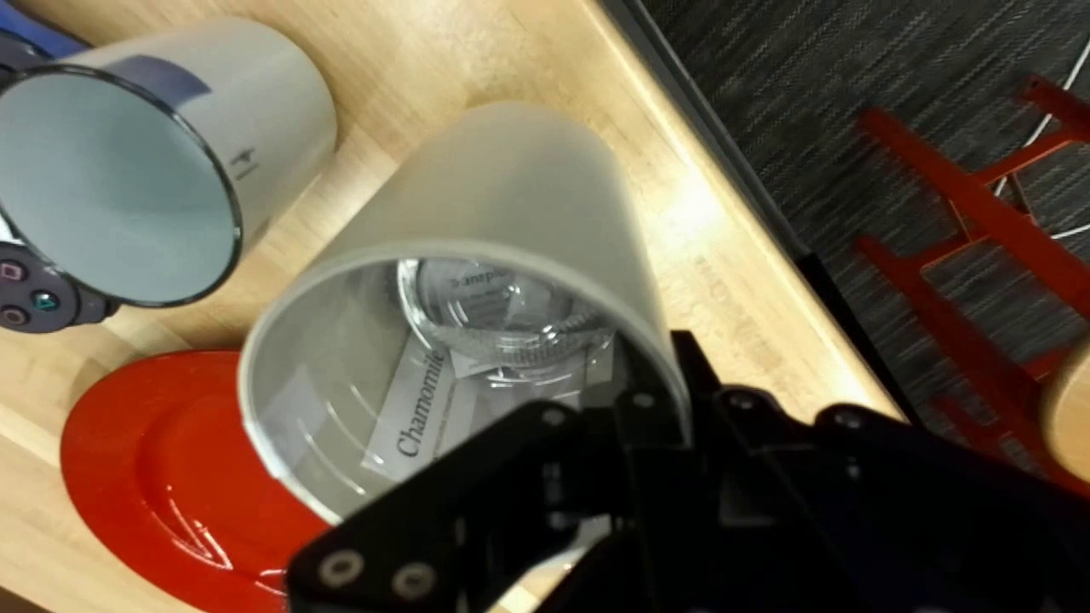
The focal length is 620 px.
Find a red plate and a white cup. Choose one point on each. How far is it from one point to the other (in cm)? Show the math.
Red plate: at (183, 505), depth ≈ 39.9 cm
White cup: at (126, 224), depth ≈ 21.2 cm
Offset across the image ≈ 17.8 cm
Depth offset = 39.9 - 21.2 = 18.7 cm
Total distance = √(offset across the image² + depth offset²) = √(17.8² + 18.7²) = 25.8 cm
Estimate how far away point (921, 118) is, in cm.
118.9
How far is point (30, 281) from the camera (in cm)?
25.9
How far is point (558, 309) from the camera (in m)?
0.213
